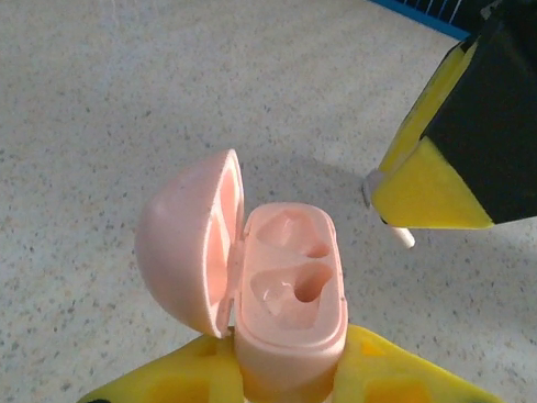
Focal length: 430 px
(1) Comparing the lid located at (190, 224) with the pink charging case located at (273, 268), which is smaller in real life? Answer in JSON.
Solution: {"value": "lid"}
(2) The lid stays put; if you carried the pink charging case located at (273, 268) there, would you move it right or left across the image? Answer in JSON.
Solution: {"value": "left"}
